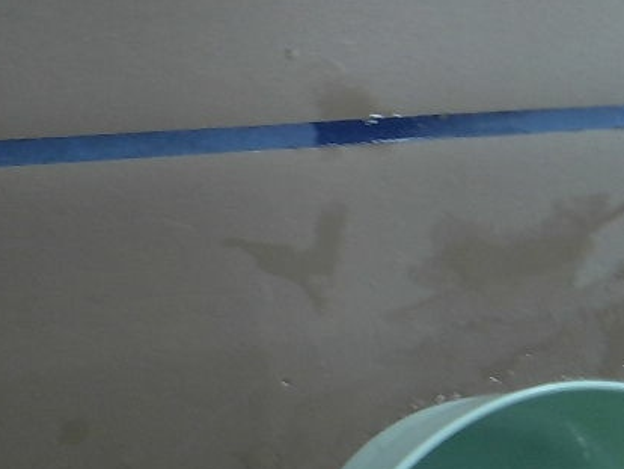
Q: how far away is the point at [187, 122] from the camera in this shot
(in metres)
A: about 0.267 m
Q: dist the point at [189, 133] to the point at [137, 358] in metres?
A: about 0.087 m
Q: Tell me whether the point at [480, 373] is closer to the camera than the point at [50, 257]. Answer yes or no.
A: no
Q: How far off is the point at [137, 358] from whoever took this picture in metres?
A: about 0.253 m
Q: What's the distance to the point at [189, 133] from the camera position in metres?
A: about 0.267 m
